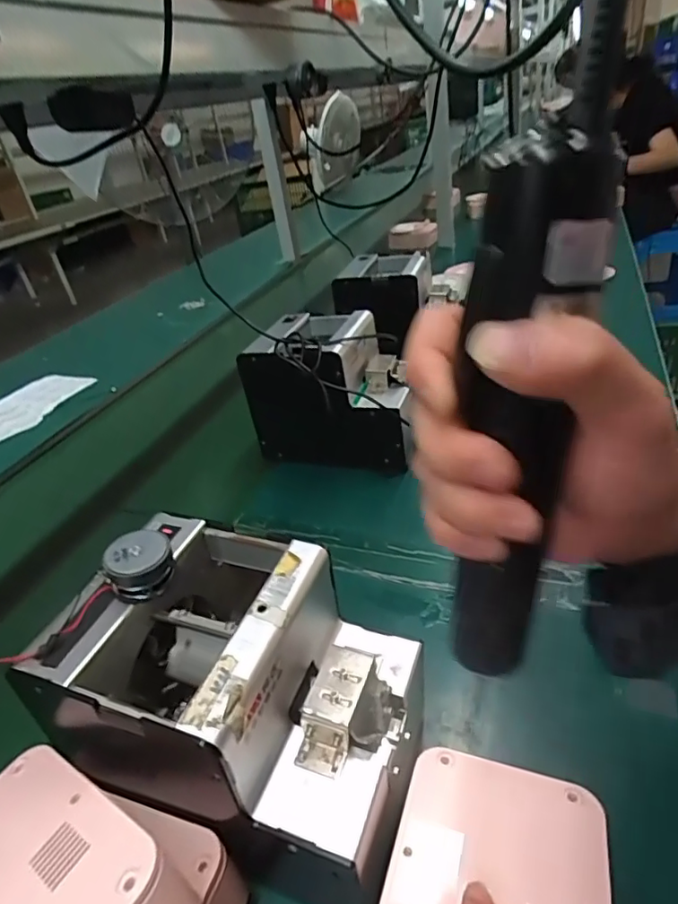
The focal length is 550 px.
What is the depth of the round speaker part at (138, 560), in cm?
30.2
